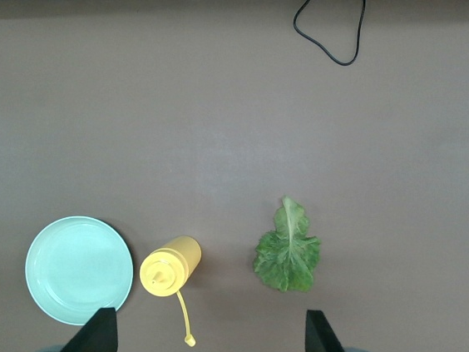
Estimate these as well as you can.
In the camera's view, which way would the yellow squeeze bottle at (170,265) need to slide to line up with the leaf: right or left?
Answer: right
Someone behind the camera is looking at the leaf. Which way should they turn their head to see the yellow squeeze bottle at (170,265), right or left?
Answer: left
